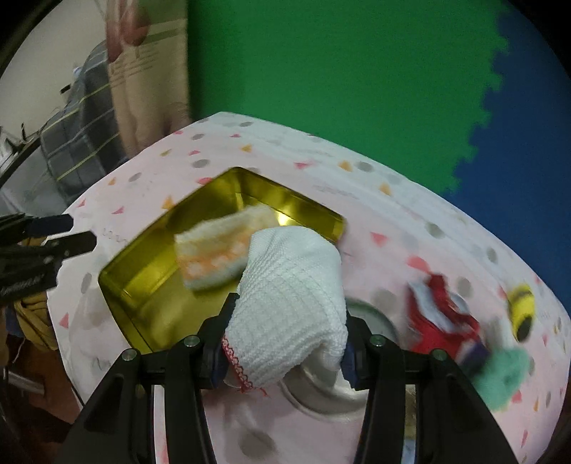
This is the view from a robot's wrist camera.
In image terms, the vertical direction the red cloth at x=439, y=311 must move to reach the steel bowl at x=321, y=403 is down.
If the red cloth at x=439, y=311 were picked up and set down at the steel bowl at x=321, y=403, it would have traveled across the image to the left.
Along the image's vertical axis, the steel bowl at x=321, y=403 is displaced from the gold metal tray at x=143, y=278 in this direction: down.
